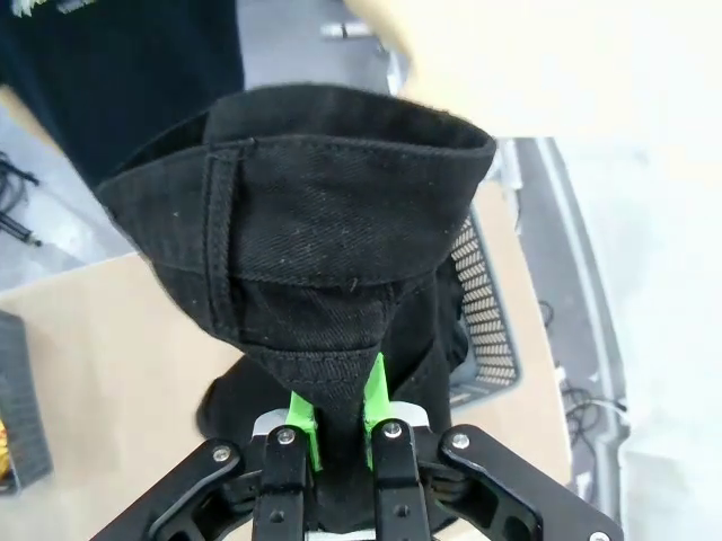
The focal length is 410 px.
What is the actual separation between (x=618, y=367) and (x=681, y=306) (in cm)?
48.9

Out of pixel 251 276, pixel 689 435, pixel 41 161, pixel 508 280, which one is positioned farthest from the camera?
pixel 41 161

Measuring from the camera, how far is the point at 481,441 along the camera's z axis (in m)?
0.095

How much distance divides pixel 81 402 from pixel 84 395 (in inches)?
0.57

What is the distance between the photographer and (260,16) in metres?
1.753

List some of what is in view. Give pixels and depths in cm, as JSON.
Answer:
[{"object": "black garment", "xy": [327, 260], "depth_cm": 9.6}]

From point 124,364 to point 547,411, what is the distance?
2.377 feet

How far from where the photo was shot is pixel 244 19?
5.698 ft

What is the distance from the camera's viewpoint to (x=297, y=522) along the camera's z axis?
0.074 metres

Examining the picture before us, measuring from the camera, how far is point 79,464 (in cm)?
51.5

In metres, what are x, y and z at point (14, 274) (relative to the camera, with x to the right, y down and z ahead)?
(-1.471, -0.025, 1.305)

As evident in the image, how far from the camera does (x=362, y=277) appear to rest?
101 mm

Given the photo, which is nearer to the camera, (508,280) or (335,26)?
(508,280)

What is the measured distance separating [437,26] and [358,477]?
0.957 m

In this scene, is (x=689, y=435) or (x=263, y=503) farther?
(x=689, y=435)

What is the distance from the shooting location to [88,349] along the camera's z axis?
1.825 ft

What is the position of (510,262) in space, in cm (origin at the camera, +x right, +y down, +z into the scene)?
(27.1, -3.3, 70.5)

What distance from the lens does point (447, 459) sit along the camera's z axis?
9.3 centimetres
